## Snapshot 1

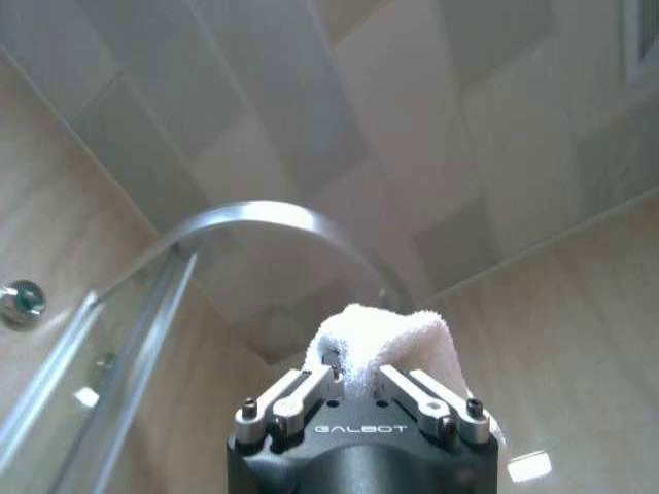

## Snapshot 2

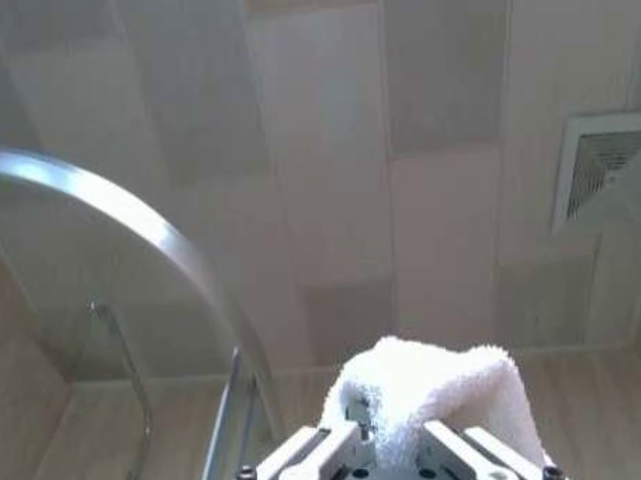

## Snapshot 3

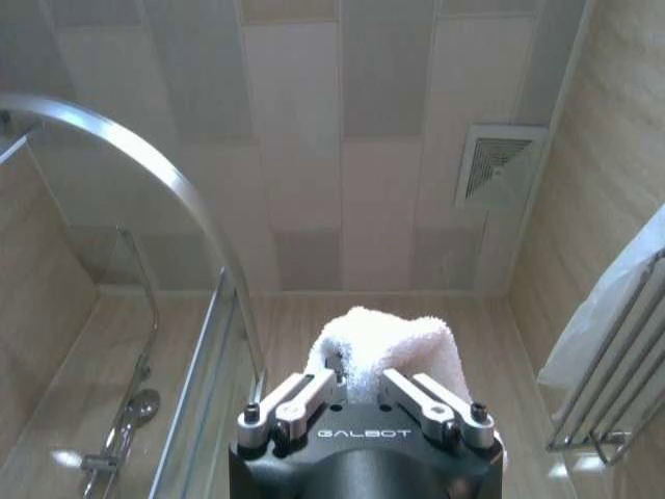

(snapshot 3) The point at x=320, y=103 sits 45.5 inches from the camera.
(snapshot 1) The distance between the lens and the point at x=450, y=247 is 50.7 inches.
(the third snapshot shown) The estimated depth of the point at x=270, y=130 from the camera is 47.6 inches.
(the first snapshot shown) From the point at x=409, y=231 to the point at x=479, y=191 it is 10.3 inches.
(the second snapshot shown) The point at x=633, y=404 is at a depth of 50.1 inches.
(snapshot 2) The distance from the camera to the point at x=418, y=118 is 45.0 inches.
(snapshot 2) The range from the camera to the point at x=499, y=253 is 50.8 inches.
